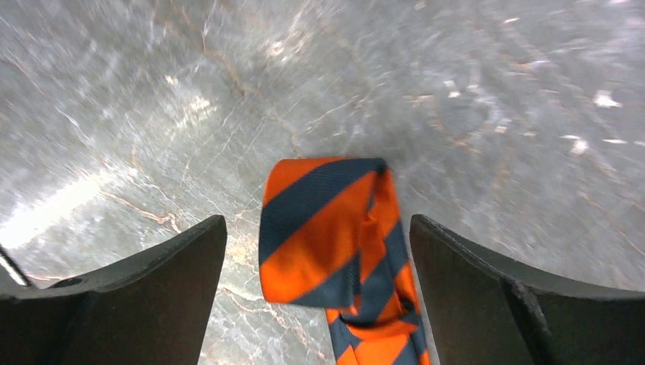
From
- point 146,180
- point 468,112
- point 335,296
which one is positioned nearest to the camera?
point 335,296

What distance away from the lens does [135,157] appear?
0.624 feet

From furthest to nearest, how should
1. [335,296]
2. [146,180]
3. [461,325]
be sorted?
[146,180], [335,296], [461,325]

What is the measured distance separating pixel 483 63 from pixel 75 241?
26.0 cm

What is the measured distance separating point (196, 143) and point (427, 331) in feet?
0.589

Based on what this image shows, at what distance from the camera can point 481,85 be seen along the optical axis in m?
0.168

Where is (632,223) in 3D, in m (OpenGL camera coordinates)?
(0.171, -0.022, -0.179)

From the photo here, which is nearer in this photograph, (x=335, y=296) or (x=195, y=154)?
(x=335, y=296)

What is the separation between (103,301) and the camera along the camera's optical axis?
65 millimetres

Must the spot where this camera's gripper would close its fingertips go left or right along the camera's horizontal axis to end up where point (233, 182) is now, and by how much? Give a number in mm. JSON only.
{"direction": "left", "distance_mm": 49}

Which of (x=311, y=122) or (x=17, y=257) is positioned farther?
(x=17, y=257)

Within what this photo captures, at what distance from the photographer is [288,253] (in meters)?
0.141

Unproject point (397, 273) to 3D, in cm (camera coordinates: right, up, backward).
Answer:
(4.4, -5.2, -18.9)

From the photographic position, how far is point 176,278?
98 millimetres

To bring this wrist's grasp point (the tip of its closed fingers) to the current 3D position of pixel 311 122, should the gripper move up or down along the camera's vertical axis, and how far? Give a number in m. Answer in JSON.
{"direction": "up", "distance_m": 0.050}

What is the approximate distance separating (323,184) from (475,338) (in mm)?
81

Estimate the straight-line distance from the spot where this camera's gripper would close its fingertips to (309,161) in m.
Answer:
0.028

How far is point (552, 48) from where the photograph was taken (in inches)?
6.34

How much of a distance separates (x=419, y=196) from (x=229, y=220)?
111mm

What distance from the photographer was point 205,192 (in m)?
0.192

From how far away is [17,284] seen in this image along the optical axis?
21.7 centimetres

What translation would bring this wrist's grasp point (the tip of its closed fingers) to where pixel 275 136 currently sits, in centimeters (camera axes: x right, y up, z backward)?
(-2.3, 4.3, -3.2)

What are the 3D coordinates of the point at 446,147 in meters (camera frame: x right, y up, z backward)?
(0.067, 0.020, -0.176)

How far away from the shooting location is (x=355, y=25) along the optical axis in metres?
0.165

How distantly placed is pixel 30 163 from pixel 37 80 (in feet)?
0.165

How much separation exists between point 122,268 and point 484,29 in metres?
0.182

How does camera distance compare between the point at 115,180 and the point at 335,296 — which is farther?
the point at 115,180
